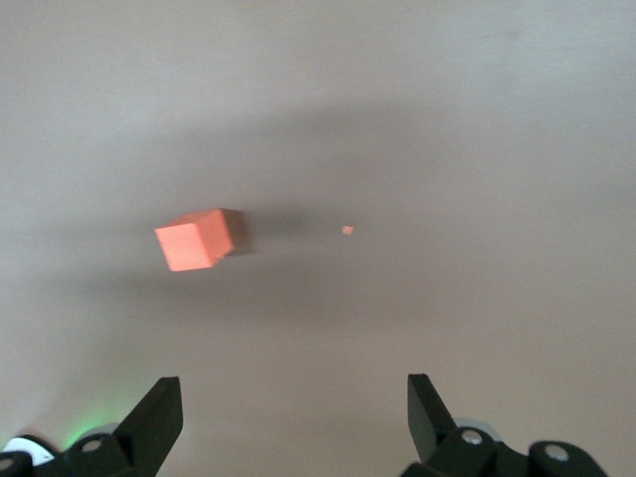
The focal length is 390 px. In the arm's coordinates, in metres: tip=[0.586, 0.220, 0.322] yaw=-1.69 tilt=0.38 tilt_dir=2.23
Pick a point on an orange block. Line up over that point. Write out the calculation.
Orange block: pixel (195, 240)
Going straight down, the gripper lands at: (383, 191)
Offset right in the image ≈ -0.209 m
Offset up in the image ≈ -0.051 m
Image right, in the arm's axes = (cos(yaw), sin(yaw)) = (cos(-1.69), sin(-1.69)) = (-0.119, -0.993)
Image up, in the arm's axes = (-sin(yaw), cos(yaw)) = (0.993, -0.119)
Move = offset right × image right + offset up × image up = -0.209 × (-0.119, -0.993) + (-0.051) × (0.993, -0.119) = (-0.026, 0.214) m
New position = tip + move = (0.586, 0.220) + (-0.026, 0.214) = (0.560, 0.434) m
Length of the move = √((-0.026)² + 0.214²) = 0.216 m
Already lined up (within 0.02 m)? 0.216 ≥ 0.02, so no
